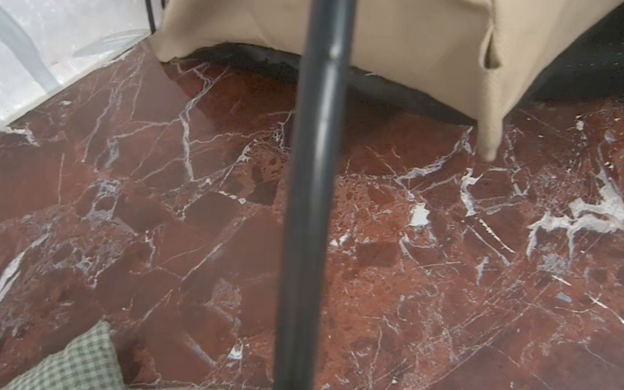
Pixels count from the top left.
**Question:** Work out how far the spot at pixel (567, 318) is from the spot at pixel (623, 344).
A: 3.2 centimeters B: 1.4 centimeters C: 2.1 centimeters
**Answer:** A

**Question:** Compared with the spot at pixel (538, 164), is the spot at pixel (114, 9) closer to the camera?
A: No B: Yes
**Answer:** A

**Question:** Which of the spot at pixel (530, 303) or the spot at pixel (135, 196) is the shorter distance from the camera?
A: the spot at pixel (530, 303) B: the spot at pixel (135, 196)
**Answer:** A

**Question:** Tell me the distance from the camera to the spot at pixel (623, 344).
A: 5.5 centimeters B: 26.0 centimeters C: 12.0 centimeters D: 56.6 centimeters
**Answer:** B

**Question:** what is distance of the spot at pixel (567, 318) to the camera
A: 27.0 centimeters B: 51.8 centimeters
**Answer:** A

**Question:** How far is the spot at pixel (57, 320) from where the picture was taken?
A: 29.3 centimeters B: 18.0 centimeters C: 47.8 centimeters
**Answer:** A

**Question:** How far is the spot at pixel (135, 196) to the spot at pixel (538, 164)?
A: 34.9 centimeters B: 338.3 centimeters C: 158.7 centimeters D: 74.4 centimeters
**Answer:** A

